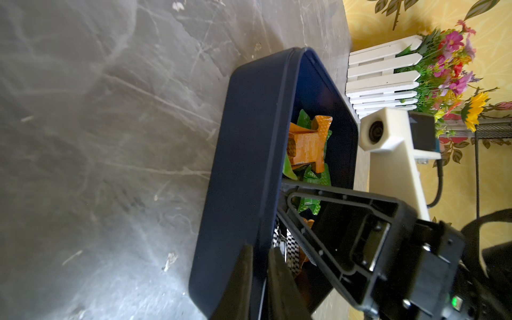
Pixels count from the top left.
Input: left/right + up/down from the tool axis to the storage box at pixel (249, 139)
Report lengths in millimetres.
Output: left 5 mm, up 45 mm
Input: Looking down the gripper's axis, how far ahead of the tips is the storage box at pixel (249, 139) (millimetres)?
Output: 45 mm
